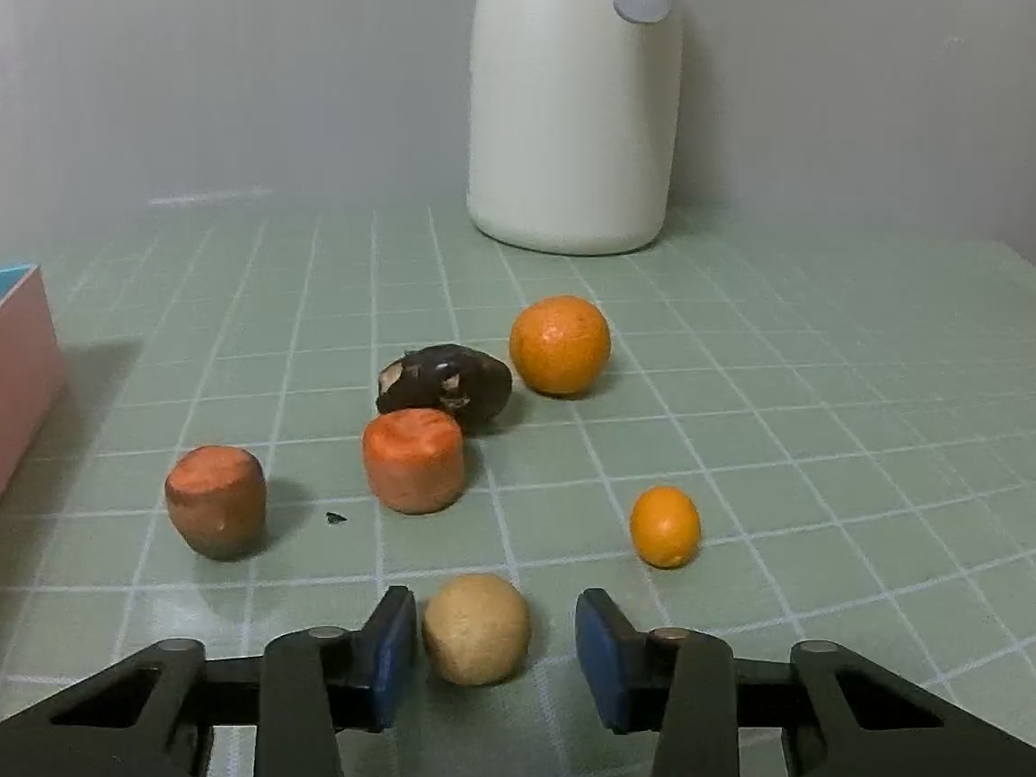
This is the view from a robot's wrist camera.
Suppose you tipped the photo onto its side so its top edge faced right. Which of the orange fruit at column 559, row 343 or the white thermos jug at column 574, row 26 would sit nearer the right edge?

the white thermos jug

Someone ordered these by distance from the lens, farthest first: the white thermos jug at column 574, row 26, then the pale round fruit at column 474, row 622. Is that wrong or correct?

correct

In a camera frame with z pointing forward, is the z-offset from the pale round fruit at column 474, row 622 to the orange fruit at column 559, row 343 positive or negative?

positive

